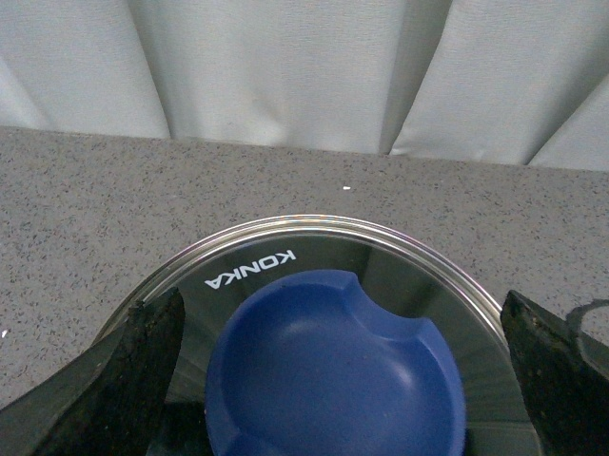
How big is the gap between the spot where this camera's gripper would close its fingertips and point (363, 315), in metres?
0.006

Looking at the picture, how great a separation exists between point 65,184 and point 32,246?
5.8 centimetres

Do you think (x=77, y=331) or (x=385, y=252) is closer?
(x=385, y=252)

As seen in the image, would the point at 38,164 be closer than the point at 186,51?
No

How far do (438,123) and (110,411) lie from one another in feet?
0.972

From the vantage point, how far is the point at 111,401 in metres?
0.068

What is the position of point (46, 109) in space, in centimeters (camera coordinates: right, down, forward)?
(-21.6, -10.4, 31.5)

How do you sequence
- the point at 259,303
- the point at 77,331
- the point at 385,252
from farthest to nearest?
the point at 77,331 > the point at 385,252 > the point at 259,303

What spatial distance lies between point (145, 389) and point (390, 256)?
0.116 meters

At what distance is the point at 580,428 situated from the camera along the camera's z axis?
7.4 cm

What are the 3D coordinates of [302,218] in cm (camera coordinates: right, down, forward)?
(-0.1, -0.7, 16.9)

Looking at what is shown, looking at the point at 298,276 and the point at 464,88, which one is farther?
the point at 464,88

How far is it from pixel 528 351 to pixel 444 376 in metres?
0.021

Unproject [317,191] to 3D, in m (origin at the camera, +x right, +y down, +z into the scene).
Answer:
(0.010, -0.034, 0.305)

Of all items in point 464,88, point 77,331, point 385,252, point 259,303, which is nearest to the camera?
point 259,303

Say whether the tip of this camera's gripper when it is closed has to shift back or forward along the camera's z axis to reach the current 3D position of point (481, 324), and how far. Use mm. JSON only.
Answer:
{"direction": "forward", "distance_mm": 49}

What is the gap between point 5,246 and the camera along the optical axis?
0.262m

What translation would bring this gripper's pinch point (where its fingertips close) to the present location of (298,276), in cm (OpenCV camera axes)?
(-1.2, -0.7, 0.0)

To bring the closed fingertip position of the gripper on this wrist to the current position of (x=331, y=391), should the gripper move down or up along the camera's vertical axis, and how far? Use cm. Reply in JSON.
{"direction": "down", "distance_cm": 2.0}

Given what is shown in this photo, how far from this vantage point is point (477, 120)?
29.8cm

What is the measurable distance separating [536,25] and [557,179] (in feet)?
0.491

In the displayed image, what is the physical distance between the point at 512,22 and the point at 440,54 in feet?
0.142

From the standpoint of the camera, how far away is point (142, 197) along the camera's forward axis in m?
0.293

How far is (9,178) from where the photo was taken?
0.979 feet

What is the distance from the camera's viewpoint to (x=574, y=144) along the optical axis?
1.033 ft

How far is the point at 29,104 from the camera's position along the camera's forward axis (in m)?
0.312

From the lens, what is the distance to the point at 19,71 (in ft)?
0.936
